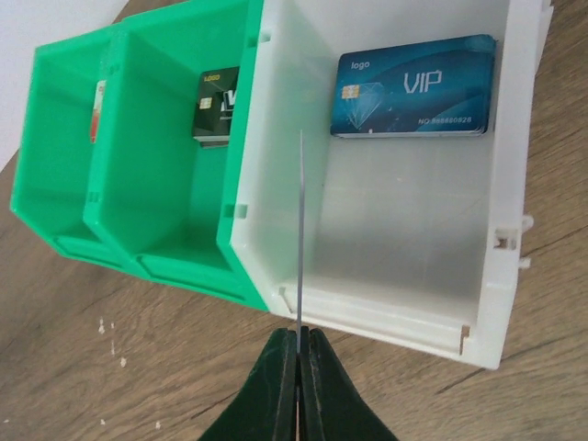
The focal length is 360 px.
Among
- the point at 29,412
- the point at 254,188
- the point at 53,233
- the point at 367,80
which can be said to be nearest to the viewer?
the point at 254,188

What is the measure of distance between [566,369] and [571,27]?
0.568 ft

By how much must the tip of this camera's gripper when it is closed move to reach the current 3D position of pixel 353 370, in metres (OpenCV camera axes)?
(0.037, 0.060, 0.128)

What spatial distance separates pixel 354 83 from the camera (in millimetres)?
227

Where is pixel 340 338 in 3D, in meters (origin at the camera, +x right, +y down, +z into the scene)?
(0.031, 0.076, 0.229)

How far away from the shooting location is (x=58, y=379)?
0.38m

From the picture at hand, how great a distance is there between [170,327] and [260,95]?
217 millimetres

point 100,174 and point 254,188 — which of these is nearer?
point 254,188

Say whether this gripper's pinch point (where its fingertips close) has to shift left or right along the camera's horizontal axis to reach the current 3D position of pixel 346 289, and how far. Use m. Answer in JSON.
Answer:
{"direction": "right", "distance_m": 0.029}

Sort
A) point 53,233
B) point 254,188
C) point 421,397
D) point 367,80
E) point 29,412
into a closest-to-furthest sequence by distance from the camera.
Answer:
point 254,188, point 421,397, point 367,80, point 53,233, point 29,412

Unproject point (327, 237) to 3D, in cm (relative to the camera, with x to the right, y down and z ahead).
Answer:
(2.3, 1.1, 23.6)

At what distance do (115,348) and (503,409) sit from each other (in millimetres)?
317

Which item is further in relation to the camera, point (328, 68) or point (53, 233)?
point (53, 233)

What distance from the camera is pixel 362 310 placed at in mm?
179

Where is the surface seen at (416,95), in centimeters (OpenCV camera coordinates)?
(7.2, -7.3, 20.7)

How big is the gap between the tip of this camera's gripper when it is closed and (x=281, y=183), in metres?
0.11

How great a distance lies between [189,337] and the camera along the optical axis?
292mm

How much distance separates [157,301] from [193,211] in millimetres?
89

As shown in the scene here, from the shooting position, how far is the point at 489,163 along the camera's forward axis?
19.4 centimetres

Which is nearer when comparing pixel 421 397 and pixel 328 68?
pixel 421 397

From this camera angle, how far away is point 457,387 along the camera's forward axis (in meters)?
0.19

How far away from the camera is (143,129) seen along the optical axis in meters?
0.26

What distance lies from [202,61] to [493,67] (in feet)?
0.65

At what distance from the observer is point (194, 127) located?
0.947 feet

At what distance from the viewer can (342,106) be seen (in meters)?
0.23

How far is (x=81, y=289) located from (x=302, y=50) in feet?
1.08

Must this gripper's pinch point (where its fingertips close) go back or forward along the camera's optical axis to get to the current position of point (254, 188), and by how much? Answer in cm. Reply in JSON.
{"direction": "forward", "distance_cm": 8.1}
